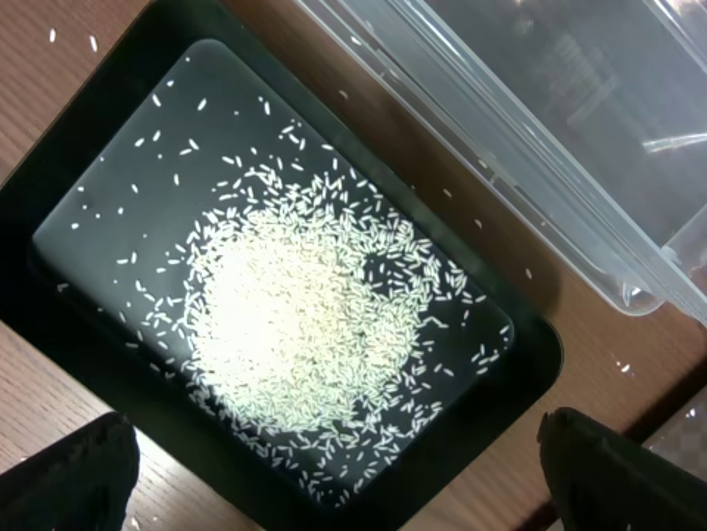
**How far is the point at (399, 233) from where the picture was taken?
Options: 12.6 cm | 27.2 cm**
27.2 cm

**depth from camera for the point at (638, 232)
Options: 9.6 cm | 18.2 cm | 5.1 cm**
18.2 cm

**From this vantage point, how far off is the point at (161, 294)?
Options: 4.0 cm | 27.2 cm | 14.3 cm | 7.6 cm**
27.2 cm

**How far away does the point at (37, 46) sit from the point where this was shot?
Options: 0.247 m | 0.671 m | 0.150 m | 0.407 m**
0.247 m

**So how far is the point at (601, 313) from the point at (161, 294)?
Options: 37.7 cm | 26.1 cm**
26.1 cm

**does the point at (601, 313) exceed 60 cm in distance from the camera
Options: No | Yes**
No

